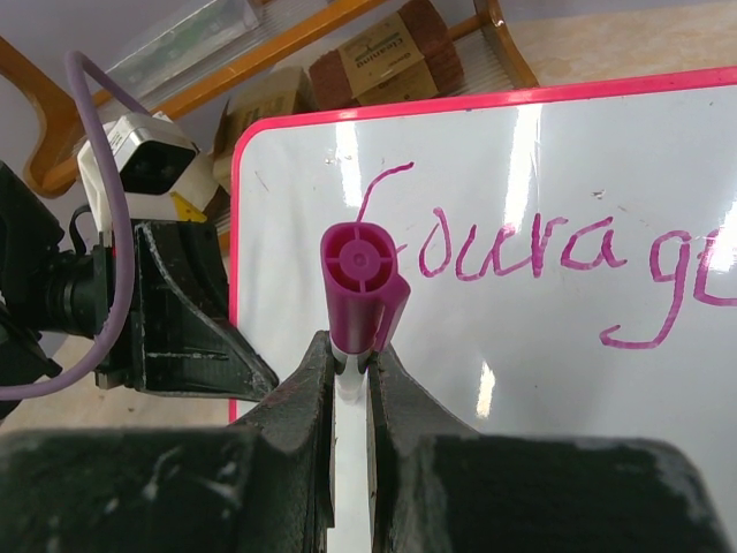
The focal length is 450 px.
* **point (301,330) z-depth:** 9.3 inches
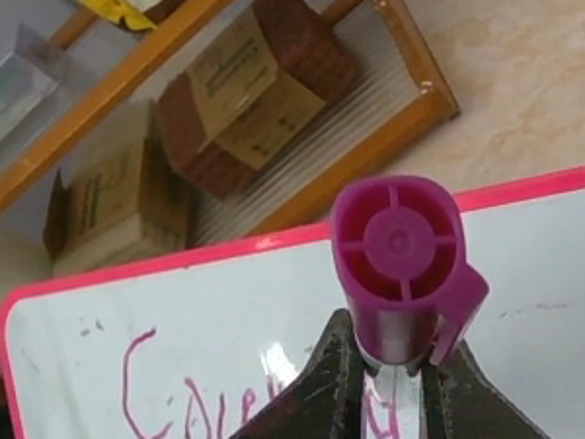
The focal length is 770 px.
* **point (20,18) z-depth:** 33.6 inches
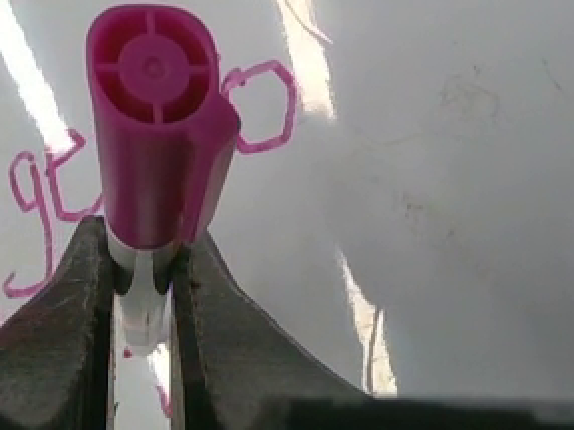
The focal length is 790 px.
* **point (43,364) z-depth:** 3.2 inches
